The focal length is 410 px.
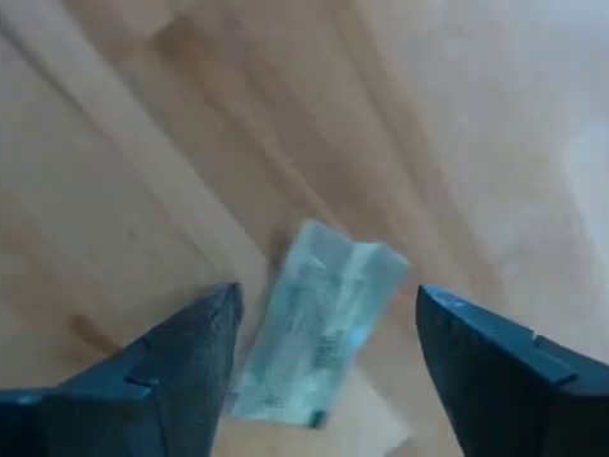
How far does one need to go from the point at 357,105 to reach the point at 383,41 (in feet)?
0.055

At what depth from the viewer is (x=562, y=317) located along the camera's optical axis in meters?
0.151

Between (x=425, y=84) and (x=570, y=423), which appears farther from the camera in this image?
(x=425, y=84)

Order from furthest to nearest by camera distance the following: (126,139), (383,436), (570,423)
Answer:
(383,436)
(126,139)
(570,423)

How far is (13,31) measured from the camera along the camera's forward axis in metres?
0.080

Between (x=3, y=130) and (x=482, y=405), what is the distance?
111mm

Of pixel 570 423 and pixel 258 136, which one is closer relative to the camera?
pixel 570 423

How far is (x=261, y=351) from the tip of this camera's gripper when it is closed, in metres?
0.027

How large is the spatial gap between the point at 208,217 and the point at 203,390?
4.2 centimetres

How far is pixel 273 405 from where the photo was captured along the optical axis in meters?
0.125

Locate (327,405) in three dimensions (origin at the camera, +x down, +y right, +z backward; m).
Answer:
(0.056, 0.007, -0.131)

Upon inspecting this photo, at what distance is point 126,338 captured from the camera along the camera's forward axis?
4.15 inches

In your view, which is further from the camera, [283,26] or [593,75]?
[593,75]

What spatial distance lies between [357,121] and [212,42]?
4.0 centimetres

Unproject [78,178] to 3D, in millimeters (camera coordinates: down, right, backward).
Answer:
(-11, -51, -91)

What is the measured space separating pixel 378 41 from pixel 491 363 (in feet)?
0.254

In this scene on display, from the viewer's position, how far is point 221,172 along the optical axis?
100 mm

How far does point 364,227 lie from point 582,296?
0.094 meters

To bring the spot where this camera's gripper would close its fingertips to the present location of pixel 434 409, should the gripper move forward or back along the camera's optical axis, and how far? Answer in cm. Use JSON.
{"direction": "forward", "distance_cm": 3.6}

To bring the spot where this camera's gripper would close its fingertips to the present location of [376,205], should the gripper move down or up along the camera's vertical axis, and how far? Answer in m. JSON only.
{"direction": "up", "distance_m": 0.026}

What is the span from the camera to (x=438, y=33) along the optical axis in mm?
107

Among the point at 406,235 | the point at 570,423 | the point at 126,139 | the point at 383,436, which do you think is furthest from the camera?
the point at 383,436

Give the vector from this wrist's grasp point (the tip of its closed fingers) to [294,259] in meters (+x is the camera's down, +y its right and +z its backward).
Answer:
(-0.011, -0.010, -0.003)

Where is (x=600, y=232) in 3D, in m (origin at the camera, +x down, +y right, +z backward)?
(0.002, 0.102, -0.144)

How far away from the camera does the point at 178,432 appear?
6.6cm

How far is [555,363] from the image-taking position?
0.066m

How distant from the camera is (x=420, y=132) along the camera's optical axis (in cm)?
11.3
